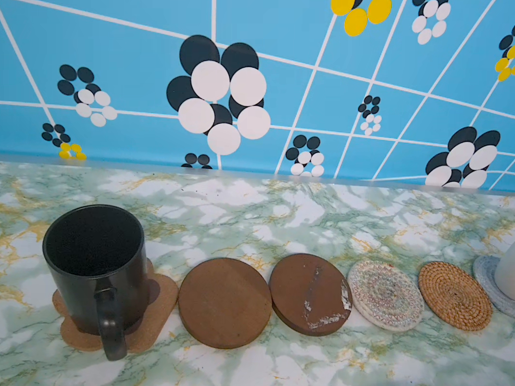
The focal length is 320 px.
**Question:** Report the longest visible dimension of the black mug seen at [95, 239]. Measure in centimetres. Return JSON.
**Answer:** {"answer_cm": 12.1}

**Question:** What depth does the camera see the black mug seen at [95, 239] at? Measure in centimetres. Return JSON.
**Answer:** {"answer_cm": 32.7}

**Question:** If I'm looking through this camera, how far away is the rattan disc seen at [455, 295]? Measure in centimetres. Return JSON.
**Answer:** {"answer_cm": 46.5}

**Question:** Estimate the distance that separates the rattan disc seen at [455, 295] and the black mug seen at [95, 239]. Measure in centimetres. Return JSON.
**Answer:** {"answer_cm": 47.1}

